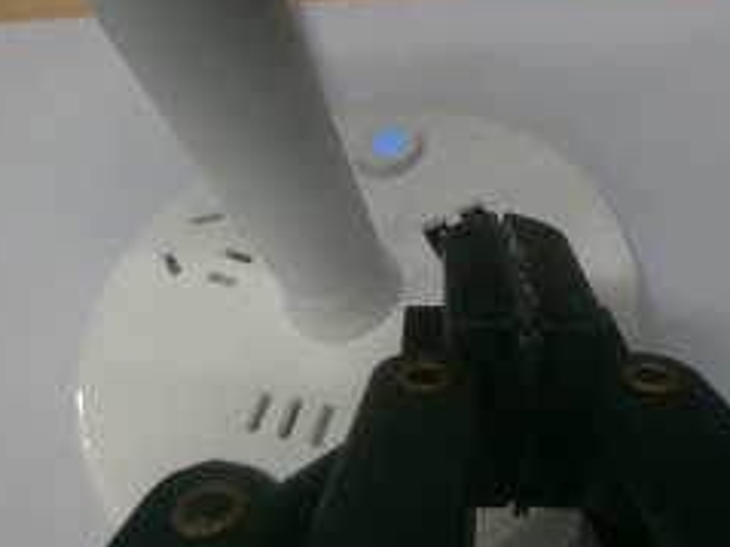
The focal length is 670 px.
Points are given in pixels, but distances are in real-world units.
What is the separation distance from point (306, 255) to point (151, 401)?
4.9 centimetres

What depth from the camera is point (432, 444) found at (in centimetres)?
6.2

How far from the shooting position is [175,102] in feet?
0.288

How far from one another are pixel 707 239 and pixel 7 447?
0.598ft

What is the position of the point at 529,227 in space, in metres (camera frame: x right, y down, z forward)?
(0.028, -0.008, 0.109)

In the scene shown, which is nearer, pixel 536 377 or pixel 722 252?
pixel 536 377

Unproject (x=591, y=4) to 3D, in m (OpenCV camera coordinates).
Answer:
(0.081, -0.096, 0.226)

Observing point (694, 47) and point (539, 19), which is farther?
point (539, 19)

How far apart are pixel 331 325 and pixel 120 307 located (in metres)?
0.052

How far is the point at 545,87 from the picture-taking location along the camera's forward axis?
20.5cm

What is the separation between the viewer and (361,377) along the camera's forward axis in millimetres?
127

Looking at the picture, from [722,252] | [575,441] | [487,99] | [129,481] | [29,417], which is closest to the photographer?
[575,441]

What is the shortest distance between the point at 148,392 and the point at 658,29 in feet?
0.623

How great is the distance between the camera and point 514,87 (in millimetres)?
209

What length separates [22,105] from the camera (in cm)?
27.3

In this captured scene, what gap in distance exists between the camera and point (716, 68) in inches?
7.54

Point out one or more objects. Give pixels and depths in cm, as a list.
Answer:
- blue-lit button (389,145): 15.8 cm

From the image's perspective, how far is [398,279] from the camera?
135 millimetres
